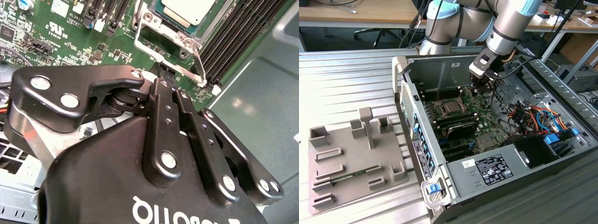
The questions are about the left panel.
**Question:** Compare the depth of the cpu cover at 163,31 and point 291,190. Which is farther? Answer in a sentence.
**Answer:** Measured from the camera, the farther of the cpu cover at 163,31 and point 291,190 is the cpu cover at 163,31.

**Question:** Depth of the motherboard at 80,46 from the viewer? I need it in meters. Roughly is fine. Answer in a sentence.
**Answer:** From the viewpoint of this photo, the motherboard at 80,46 is 0.18 m away.

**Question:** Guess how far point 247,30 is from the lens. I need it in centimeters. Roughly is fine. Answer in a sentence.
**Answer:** The camera is separated from point 247,30 by 18 cm.

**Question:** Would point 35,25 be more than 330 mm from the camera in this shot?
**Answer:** No.

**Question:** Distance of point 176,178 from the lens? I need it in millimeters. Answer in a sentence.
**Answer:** The camera sees point 176,178 at a depth of 66 mm.

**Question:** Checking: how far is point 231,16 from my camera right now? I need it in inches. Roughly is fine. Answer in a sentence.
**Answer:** Along the camera's viewing axis, point 231,16 is 7 in out.

